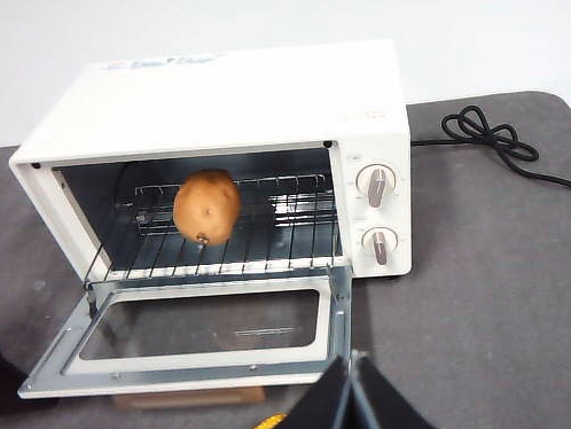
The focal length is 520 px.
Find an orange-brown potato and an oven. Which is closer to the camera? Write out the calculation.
Orange-brown potato: pixel (206, 203), depth ≈ 51.0 cm
Oven: pixel (177, 312), depth ≈ 58.8 cm
Depths: 51.0 < 58.8
Answer: orange-brown potato
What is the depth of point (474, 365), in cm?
50.9
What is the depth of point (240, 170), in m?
0.67
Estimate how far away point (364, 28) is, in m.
0.81
